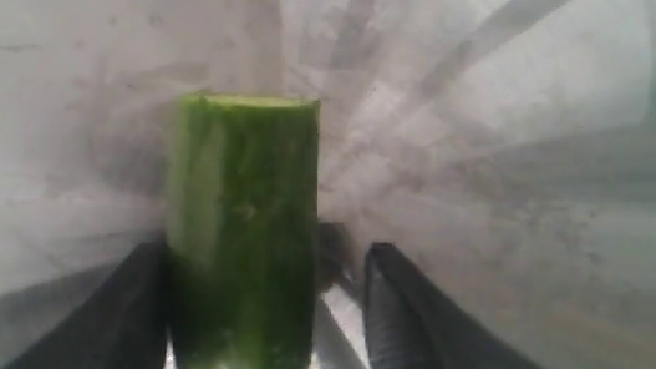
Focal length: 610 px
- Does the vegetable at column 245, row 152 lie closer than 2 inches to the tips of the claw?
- yep
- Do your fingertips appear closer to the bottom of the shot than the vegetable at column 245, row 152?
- yep
